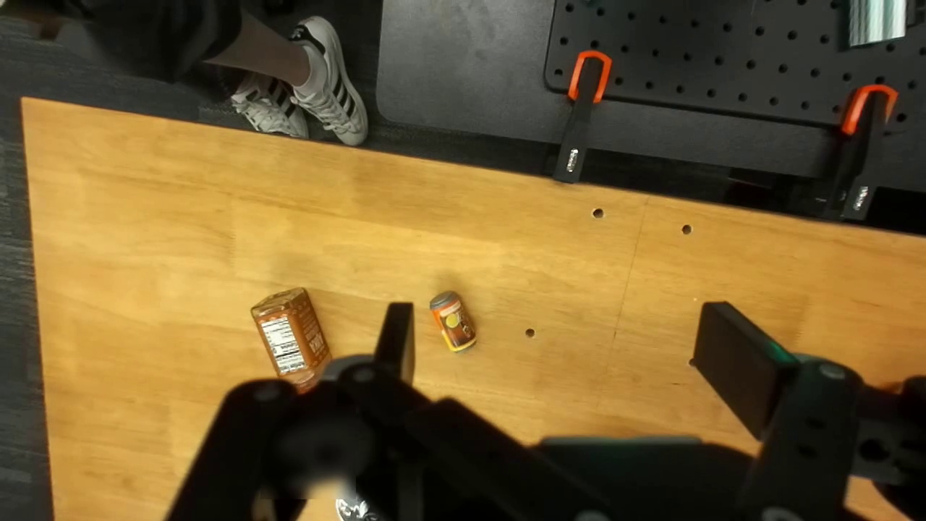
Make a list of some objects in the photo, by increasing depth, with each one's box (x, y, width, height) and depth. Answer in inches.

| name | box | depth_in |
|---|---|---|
| black perforated metal board | [545, 0, 381, 131] | 17.1 |
| black orange clamp | [821, 85, 77, 136] | 17.3 |
| black orange clamp | [553, 50, 59, 133] | 17.4 |
| brown plastic bottle | [251, 287, 80, 105] | 19.5 |
| small orange can | [430, 291, 46, 61] | 19.6 |

